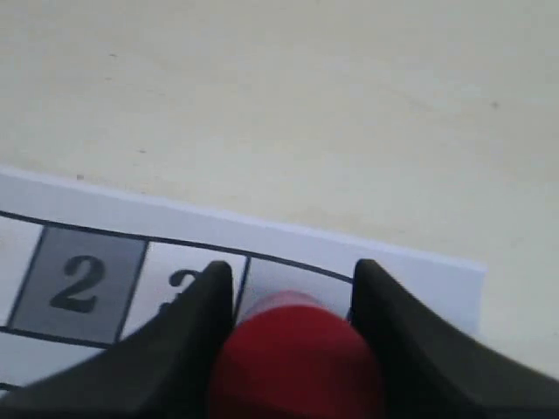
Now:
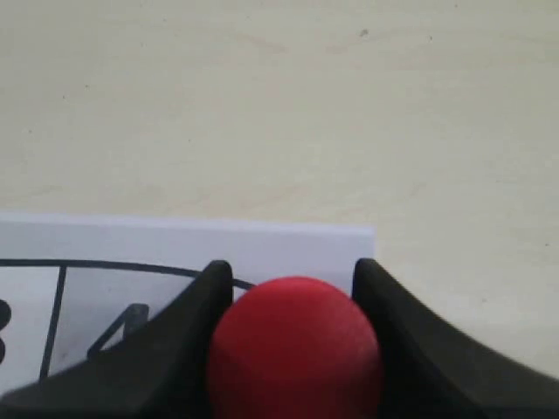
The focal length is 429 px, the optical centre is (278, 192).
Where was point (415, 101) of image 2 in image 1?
[525, 168]
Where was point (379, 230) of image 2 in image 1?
[484, 269]
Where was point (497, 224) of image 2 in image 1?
out of view
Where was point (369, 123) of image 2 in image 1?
[487, 181]
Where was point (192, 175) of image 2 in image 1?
[345, 201]
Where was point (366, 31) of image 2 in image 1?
[493, 101]
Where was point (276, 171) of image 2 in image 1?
[409, 208]
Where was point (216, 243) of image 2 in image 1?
[360, 258]
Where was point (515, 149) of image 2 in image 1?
out of view
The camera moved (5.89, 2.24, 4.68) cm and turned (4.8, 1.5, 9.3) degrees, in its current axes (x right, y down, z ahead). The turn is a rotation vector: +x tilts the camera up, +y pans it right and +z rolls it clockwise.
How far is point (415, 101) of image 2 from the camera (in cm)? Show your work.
Same point in image 1: (525, 168)
Lens distortion: small
Corrected for the turn = (525, 168) rotated by (-4.8, -1.5, -9.3) degrees = (505, 166)
Disparity in x = 505 - 415 = 90 px
Pixels from centre = 505 - 278 = 227 px
Depth = (focal length * move right - pixels from centre * move ahead) / disparity = (429 * 5.89 - 227 * 4.68) / 90 = (2526.81 - 1062.36) / 90 = 1464.45 / 90 = 16.3 cm
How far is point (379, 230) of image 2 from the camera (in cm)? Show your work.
Same point in image 1: (484, 269)
Lens distortion: small
Corrected for the turn = (484, 269) rotated by (-4.8, -1.5, -9.3) degrees = (486, 272)
Disparity in x = 486 - 379 = 107 px
Pixels from centre = 486 - 278 = 208 px
Depth = (focal length * move right - pixels from centre * move ahead) / disparity = (429 * 5.89 - 208 * 4.68) / 107 = (2526.81 - 973.44) / 107 = 1553.37 / 107 = 14.5 cm
